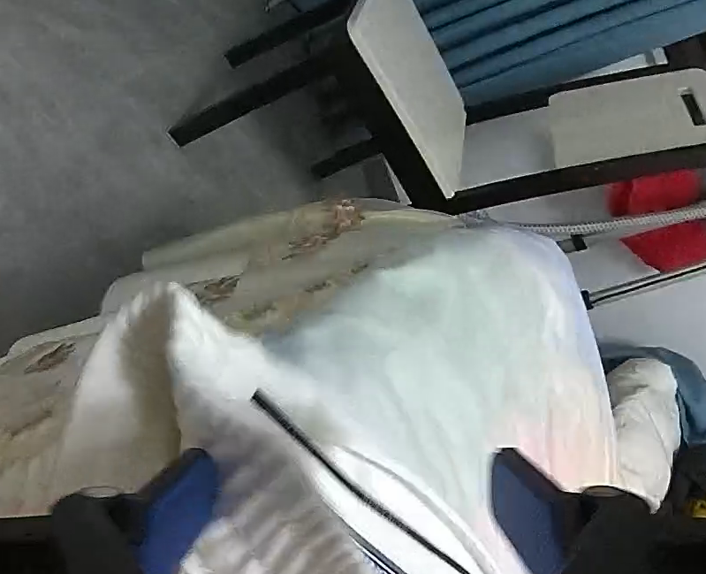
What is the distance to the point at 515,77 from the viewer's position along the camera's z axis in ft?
5.151

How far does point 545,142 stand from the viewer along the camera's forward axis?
1284 millimetres

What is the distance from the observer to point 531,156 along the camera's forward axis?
1282 millimetres

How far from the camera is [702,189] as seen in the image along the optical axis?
1297 mm

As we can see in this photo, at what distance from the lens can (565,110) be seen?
130.1cm

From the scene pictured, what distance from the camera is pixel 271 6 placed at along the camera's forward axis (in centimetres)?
167.2

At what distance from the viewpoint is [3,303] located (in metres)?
0.964
